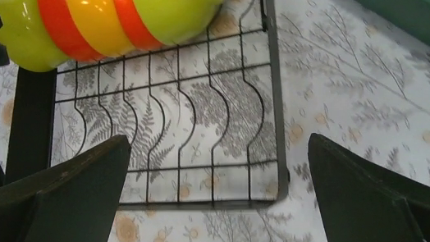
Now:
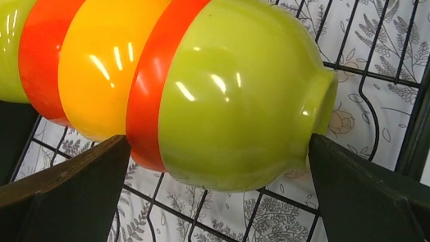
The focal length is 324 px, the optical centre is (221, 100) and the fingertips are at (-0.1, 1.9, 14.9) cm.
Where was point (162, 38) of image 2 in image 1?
out of view
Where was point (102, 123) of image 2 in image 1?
[109, 30]
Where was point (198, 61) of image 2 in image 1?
out of view
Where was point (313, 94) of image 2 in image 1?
out of view
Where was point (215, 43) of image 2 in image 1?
out of view
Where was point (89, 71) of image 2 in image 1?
[86, 7]
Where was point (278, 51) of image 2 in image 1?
out of view
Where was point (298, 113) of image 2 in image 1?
out of view
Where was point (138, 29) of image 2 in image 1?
out of view
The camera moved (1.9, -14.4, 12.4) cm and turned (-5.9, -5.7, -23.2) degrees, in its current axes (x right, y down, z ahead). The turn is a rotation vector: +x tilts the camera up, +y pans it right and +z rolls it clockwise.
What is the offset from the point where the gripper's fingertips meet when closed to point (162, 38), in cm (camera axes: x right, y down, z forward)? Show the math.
Same point in image 1: out of view, so can't triangulate
Estimated depth ≈ 14.3 cm
Right of the camera = (x - centre x) * depth / focal length = (162 - 221) * 14.3 / 324 = -2.6 cm
Down from the camera = (y - centre y) * depth / focal length = (38 - 100) * 14.3 / 324 = -2.7 cm
From the fingertips = (right, down, depth) - fingertips = (-2.6, -2.7, 14.3) - (-0.1, 1.9, 14.9) = (-2.5, -4.6, -0.6) cm
Between the fingers? no
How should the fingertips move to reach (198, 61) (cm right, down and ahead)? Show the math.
Same point in image 1: out of view, so can't triangulate
Estimated depth ≈ 13.6 cm
Right of the camera = (x - centre x) * depth / focal length = (198 - 221) * 13.6 / 324 = -1.0 cm
Down from the camera = (y - centre y) * depth / focal length = (61 - 100) * 13.6 / 324 = -1.6 cm
From the fingertips = (right, down, depth) - fingertips = (-1.0, -1.6, 13.6) - (-0.1, 1.9, 14.9) = (-0.9, -3.5, -1.3) cm
Between the fingers? no
